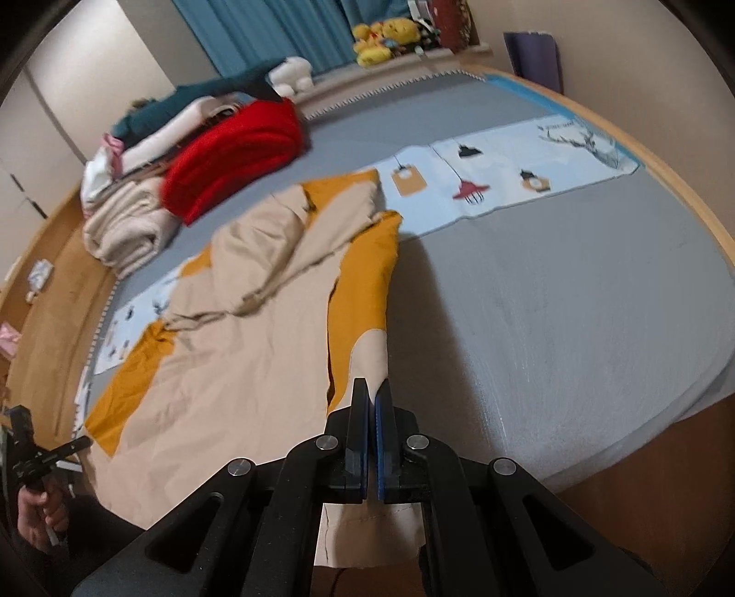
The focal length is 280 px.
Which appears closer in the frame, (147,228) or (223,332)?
(223,332)

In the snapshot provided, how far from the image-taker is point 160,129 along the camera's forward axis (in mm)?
724

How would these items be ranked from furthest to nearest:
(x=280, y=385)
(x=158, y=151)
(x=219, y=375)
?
1. (x=158, y=151)
2. (x=219, y=375)
3. (x=280, y=385)

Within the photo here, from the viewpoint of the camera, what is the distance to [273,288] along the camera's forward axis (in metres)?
0.484

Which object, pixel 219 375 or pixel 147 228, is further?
pixel 147 228

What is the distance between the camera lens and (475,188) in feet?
1.542

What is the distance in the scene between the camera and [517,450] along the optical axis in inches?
9.54

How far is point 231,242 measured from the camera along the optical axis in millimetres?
552

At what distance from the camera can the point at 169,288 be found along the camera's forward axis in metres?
0.730

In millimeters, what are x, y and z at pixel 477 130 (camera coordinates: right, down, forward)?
(281, -468, 588)

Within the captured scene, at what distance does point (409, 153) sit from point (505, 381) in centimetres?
56.8

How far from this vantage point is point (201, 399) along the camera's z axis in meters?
0.416

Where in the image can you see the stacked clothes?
(152, 138)

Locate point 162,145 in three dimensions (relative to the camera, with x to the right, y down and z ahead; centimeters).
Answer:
(-78.8, -63.4, 73.2)

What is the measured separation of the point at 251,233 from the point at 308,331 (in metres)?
0.278

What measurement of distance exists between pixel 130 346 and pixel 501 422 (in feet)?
3.274

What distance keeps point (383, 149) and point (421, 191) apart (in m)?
0.260

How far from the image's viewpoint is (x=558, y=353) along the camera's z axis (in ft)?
0.907
